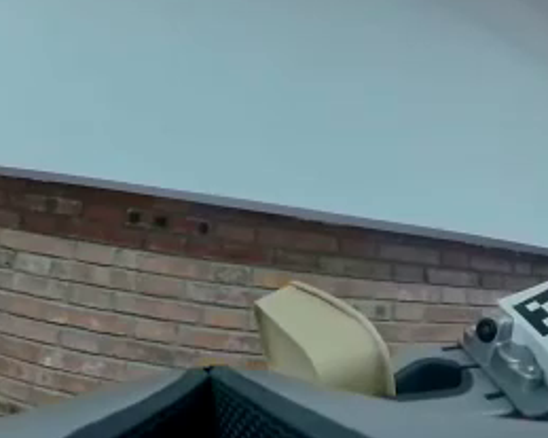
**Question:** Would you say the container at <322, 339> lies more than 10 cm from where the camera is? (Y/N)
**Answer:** Y.

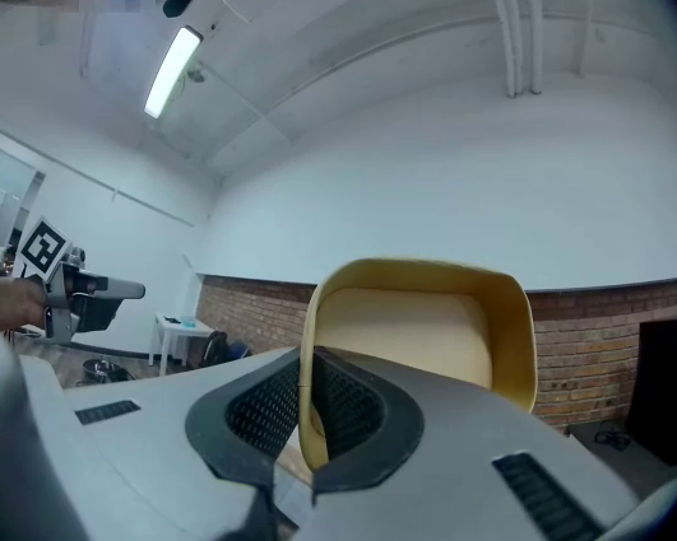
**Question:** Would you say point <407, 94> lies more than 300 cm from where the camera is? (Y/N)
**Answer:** N.

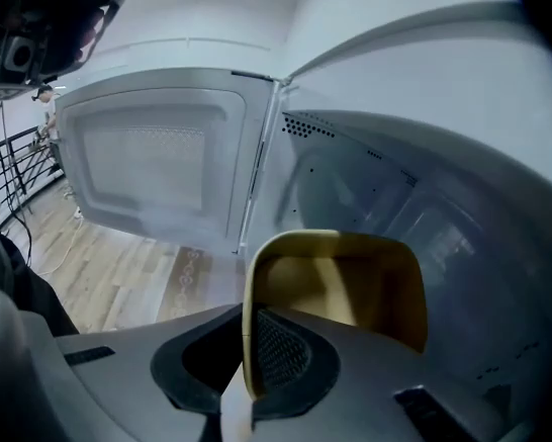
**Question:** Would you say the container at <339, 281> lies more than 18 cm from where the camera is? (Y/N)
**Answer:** N.

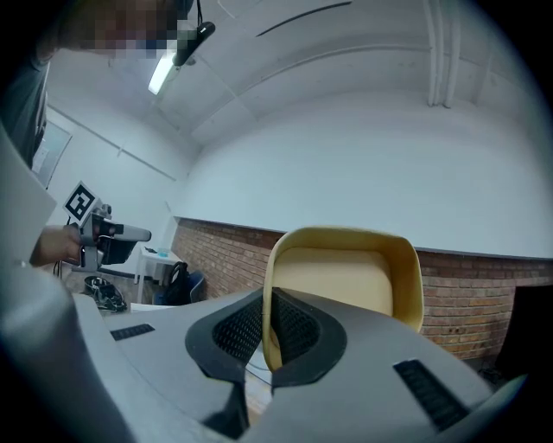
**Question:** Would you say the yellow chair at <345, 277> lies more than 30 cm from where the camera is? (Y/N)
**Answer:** N.

